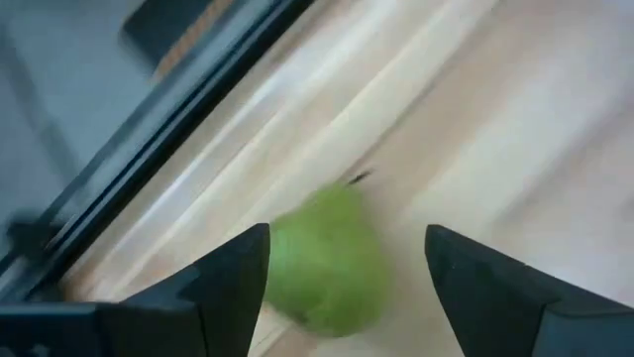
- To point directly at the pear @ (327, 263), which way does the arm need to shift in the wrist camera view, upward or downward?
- down
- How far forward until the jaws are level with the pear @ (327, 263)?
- 5.2cm
